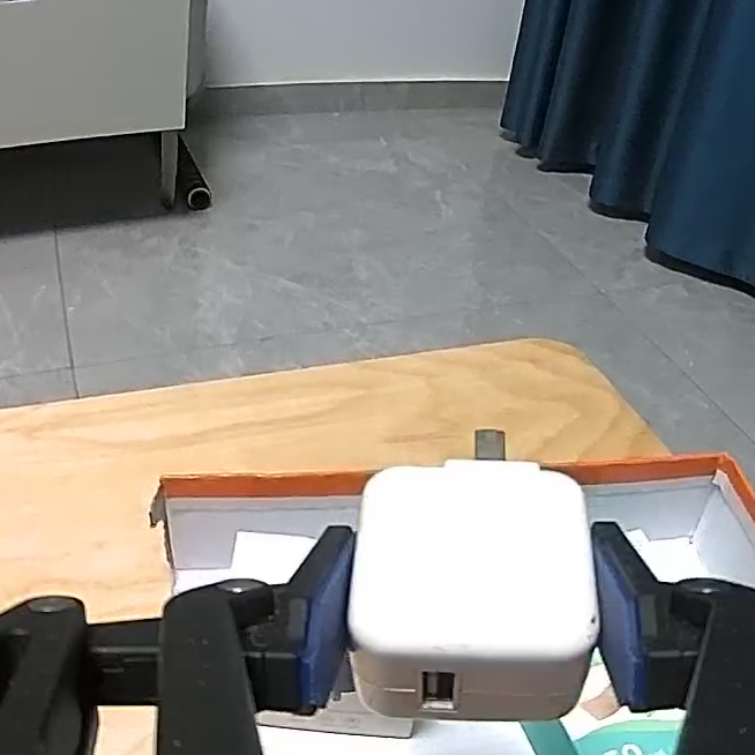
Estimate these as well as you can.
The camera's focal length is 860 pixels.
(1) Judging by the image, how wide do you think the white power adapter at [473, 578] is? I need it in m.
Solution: 0.04m
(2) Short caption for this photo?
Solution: Gripper holding a white charger
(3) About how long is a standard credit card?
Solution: About 8.6 cm
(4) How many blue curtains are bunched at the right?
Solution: One
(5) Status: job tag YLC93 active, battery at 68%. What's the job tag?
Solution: YLC93
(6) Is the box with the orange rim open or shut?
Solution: The box is open.
